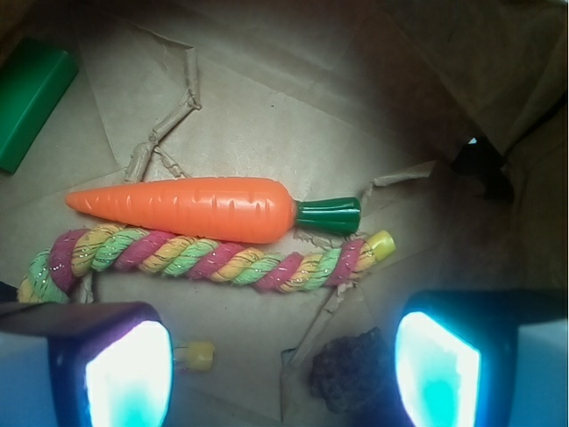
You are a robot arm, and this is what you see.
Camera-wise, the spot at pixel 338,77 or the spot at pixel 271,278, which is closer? spot at pixel 271,278
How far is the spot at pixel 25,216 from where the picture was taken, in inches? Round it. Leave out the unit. 5
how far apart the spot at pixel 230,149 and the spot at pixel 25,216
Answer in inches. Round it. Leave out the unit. 4
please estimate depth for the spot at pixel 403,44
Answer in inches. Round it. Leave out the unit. 5
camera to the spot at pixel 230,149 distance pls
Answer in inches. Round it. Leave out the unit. 6
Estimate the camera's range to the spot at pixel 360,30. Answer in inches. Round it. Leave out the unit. 5
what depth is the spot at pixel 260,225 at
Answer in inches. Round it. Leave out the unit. 5
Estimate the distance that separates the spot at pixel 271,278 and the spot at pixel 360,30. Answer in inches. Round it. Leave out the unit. 5
